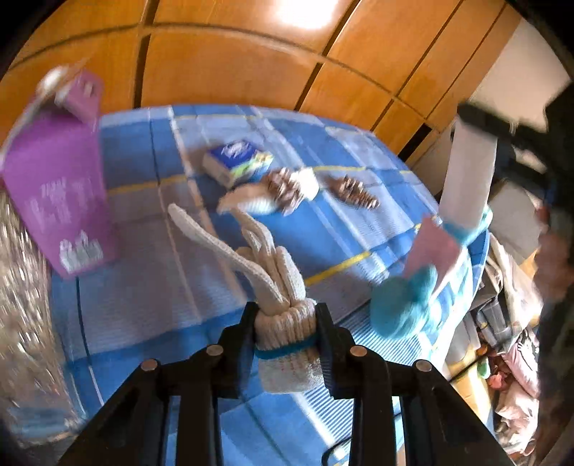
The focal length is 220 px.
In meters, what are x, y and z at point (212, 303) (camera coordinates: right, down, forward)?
(-0.056, 0.041, 0.160)

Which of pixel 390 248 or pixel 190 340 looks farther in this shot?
pixel 390 248

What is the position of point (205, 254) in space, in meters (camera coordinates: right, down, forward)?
(-0.068, 0.004, 0.181)

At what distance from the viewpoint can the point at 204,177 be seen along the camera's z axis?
232 mm

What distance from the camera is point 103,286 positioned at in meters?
0.126

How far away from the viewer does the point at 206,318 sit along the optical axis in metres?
0.151

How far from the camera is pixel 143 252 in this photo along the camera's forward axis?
0.157m

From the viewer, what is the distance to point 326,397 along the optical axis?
5.72 inches

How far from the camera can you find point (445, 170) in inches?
41.85

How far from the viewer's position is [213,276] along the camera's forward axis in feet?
0.570

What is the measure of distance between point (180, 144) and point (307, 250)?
8.60 inches

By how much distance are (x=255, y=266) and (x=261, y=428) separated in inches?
4.58

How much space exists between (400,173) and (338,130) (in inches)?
7.87

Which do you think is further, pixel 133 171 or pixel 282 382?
pixel 133 171

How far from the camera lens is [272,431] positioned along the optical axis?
11.6 cm

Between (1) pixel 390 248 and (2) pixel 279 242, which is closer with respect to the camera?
(2) pixel 279 242

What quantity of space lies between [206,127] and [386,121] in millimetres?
736

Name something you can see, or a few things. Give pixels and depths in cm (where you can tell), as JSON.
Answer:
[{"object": "cream knitted glove", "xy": [276, 280], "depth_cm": 11.2}, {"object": "blue tissue pack", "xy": [236, 162], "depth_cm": 23.0}, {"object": "blue checked cloth", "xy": [142, 287], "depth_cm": 14.2}, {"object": "glittery clear container", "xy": [22, 304]}, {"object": "brown scrunchie", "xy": [287, 186], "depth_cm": 21.9}, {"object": "toy", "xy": [401, 304], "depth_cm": 15.4}]
